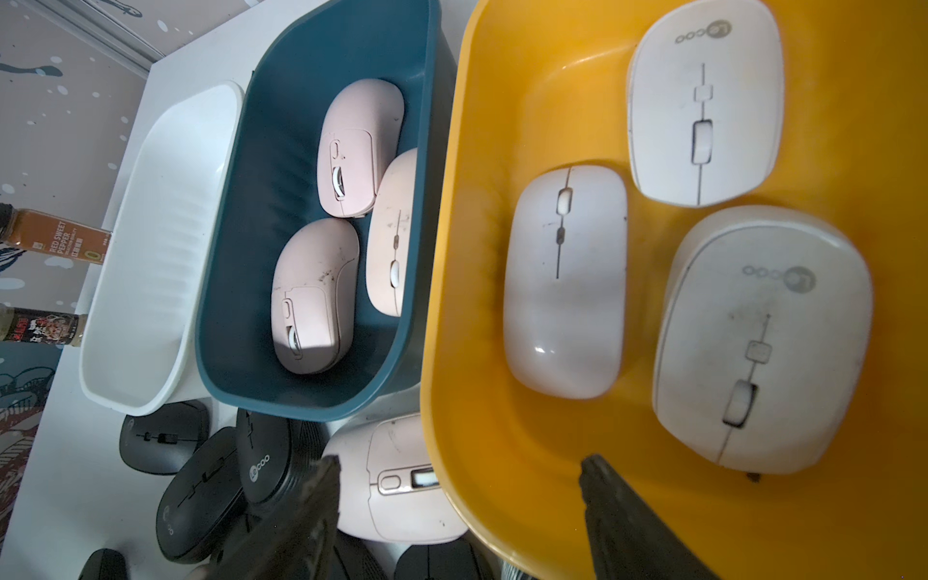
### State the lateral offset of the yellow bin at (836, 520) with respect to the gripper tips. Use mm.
right: 126 mm

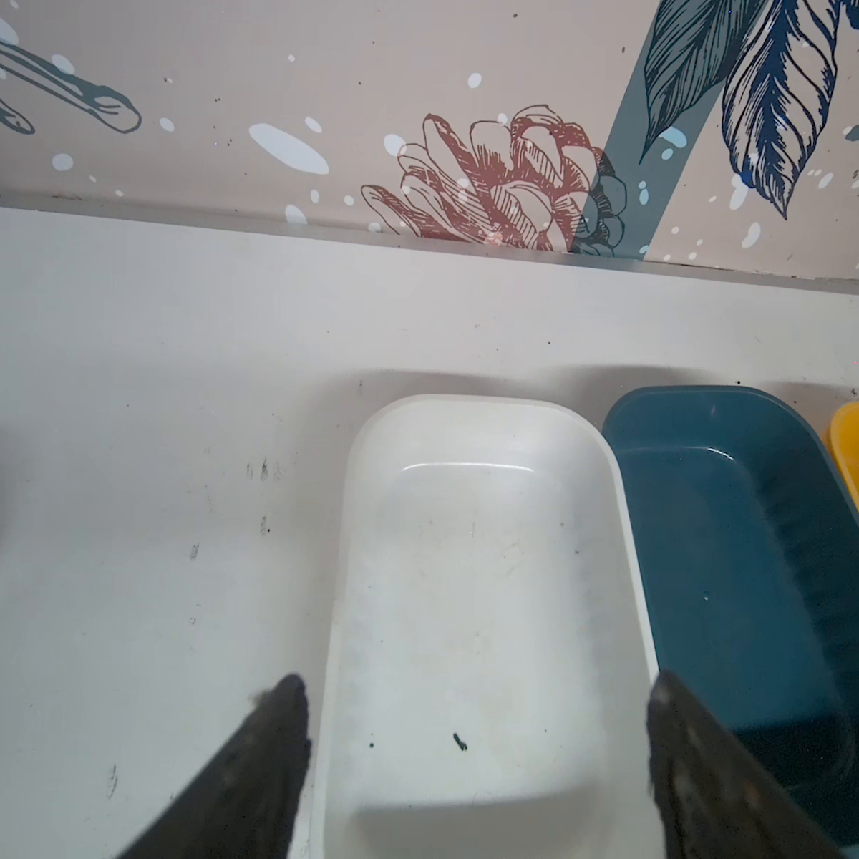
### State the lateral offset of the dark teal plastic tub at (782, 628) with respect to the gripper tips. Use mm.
right: 212 mm

